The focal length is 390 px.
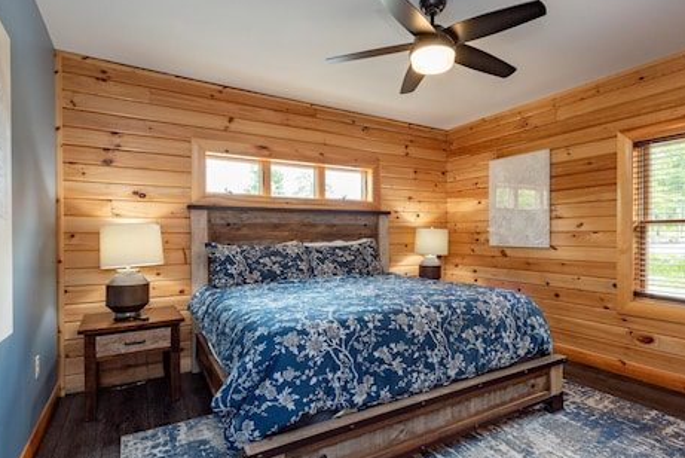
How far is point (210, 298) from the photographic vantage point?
2905mm

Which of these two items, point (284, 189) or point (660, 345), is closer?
point (660, 345)

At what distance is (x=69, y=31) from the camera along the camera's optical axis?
114 inches

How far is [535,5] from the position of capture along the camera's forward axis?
1.77m

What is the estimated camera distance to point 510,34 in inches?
101

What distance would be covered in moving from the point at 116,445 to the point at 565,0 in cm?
359

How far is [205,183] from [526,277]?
129 inches

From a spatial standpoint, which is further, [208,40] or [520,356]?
[208,40]

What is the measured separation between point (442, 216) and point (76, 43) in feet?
12.7

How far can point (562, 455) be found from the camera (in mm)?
1930

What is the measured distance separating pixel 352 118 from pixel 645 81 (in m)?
2.69

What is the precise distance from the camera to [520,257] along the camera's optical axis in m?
3.97

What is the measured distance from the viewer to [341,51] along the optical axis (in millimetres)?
2940

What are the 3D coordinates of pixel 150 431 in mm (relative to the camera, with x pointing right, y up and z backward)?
(-1126, -1214, -2445)

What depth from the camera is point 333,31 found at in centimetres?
266

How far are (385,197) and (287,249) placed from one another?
149 centimetres

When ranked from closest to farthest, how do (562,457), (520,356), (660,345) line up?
(562,457) < (520,356) < (660,345)

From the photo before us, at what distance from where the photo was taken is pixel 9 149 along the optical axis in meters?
1.85

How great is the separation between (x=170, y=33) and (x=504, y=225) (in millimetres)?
3455

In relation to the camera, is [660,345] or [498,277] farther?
[498,277]

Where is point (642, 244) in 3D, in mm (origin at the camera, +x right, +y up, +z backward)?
(2467, -128, -2963)

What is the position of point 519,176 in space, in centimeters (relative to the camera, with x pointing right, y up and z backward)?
(188, 56, -397)

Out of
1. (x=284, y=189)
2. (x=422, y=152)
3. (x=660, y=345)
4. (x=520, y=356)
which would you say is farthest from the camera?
(x=422, y=152)
